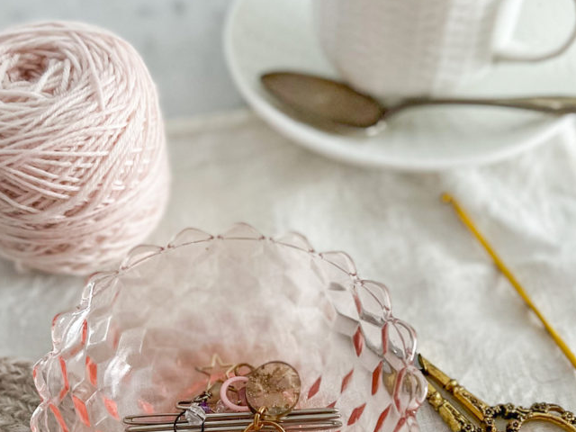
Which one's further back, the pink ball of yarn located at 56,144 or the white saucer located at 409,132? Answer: My answer is the white saucer.
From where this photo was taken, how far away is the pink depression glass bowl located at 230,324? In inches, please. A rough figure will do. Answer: Somewhere near 19 inches.
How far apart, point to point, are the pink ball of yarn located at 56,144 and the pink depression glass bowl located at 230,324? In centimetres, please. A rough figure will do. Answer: Approximately 9 centimetres.
